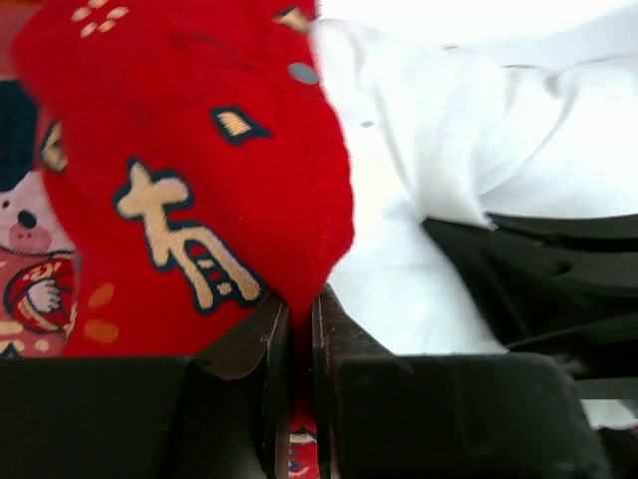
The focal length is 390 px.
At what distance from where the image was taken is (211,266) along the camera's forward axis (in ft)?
0.463

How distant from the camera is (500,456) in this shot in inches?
1.14

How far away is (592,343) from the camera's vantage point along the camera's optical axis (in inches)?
5.79

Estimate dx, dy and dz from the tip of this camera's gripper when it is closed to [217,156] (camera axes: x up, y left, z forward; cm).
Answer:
(5.1, 3.5, 0.4)

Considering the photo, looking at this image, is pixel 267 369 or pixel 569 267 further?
pixel 569 267

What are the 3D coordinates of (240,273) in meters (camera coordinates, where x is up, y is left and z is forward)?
(-0.010, 0.029, 0.141)

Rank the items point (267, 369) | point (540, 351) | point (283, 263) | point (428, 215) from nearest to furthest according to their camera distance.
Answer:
point (267, 369), point (283, 263), point (540, 351), point (428, 215)

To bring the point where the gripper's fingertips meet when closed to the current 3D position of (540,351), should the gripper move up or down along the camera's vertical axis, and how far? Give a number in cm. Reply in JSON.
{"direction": "down", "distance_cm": 3.0}

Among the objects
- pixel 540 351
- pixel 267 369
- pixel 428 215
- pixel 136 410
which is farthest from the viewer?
pixel 428 215

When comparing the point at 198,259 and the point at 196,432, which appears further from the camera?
the point at 198,259

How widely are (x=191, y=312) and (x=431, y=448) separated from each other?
0.122 meters

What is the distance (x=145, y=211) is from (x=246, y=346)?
8.8 centimetres

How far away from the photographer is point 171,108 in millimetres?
160

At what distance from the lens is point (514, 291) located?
17.5 centimetres

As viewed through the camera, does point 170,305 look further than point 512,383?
Yes

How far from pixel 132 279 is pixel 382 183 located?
129mm

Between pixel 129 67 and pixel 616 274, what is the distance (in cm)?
20.9

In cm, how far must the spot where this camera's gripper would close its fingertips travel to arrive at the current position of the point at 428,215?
9.4

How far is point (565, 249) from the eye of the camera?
6.28 inches

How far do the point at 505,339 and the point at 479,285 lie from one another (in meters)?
0.028

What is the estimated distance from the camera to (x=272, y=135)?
16.7 cm

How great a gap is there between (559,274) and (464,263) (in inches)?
2.04

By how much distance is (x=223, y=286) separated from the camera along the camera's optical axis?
14.0cm

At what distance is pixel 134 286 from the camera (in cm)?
13.9

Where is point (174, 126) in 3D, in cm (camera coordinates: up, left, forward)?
(4.8, 5.9, 15.6)

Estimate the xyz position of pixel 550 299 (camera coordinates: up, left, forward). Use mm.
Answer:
(-22, -93, 158)

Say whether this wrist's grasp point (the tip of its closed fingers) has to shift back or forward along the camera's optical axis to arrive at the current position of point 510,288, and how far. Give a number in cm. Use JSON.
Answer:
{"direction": "forward", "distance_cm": 2.8}
